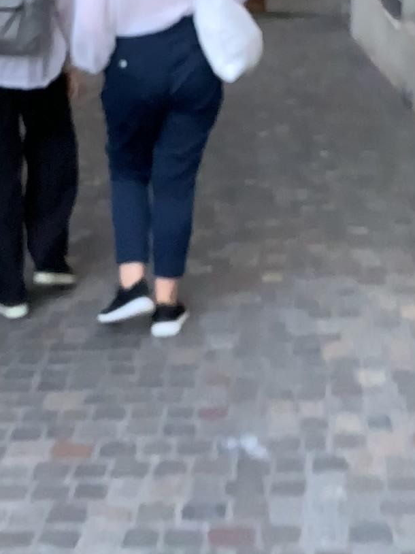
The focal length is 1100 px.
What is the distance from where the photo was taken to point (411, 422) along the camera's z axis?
3.09 m

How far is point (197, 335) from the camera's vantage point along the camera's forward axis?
3779 mm

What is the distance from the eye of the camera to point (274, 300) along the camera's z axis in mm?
4054

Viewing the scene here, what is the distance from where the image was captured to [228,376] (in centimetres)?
345

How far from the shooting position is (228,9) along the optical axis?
11.0 ft

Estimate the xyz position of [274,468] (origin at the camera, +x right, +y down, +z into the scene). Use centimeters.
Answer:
(17, 48, 290)

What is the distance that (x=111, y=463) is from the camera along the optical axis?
9.76 ft

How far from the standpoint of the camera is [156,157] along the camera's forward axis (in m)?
3.63

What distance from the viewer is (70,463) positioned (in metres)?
2.99

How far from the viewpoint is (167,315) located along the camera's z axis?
3801 millimetres
